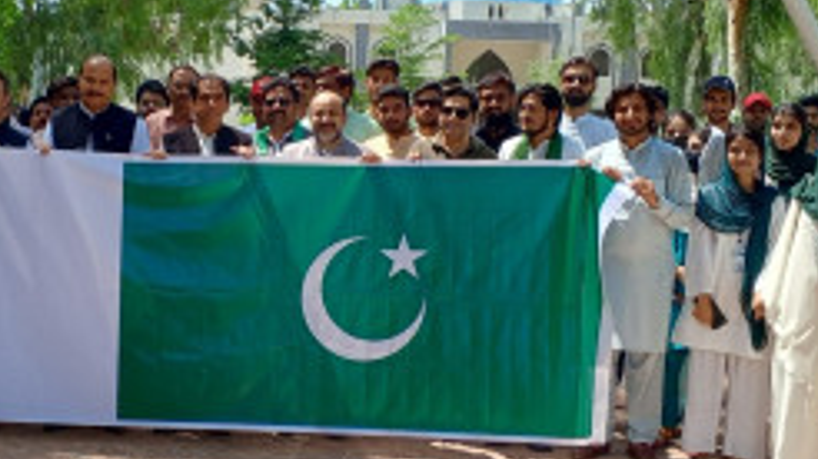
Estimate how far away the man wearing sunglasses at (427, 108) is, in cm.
792.6
